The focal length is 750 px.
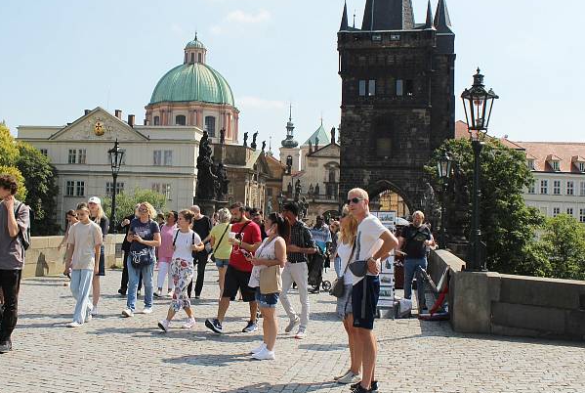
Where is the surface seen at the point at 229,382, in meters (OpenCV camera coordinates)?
(-0.58, 1.71, 6.90)

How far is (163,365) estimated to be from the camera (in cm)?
755

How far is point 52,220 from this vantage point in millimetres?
66210

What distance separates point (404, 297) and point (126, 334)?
204 inches

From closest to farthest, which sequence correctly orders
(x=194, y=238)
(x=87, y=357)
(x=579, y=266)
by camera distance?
(x=87, y=357) → (x=194, y=238) → (x=579, y=266)

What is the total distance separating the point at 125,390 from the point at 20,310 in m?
5.78

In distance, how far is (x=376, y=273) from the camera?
6.46 meters

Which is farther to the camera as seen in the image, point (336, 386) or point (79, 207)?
point (79, 207)

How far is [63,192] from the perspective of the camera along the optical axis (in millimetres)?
70195

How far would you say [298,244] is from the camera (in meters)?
10.3

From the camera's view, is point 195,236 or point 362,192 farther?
point 195,236

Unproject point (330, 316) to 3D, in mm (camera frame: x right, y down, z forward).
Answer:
(617, 1948, 12288)

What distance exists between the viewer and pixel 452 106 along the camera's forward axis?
67.2 m

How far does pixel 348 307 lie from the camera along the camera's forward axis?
670cm

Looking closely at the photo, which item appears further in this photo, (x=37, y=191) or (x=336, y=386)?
(x=37, y=191)

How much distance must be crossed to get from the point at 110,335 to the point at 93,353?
4.17ft

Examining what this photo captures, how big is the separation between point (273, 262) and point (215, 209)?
21.2 metres

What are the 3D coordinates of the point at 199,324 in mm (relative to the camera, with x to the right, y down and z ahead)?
(-1348, 1849, 10861)

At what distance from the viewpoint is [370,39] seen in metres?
63.4

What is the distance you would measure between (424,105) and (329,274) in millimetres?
40507

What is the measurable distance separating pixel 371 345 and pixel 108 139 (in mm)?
66276

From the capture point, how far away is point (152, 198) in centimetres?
6363

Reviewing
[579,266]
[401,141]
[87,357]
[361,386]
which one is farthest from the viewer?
[401,141]
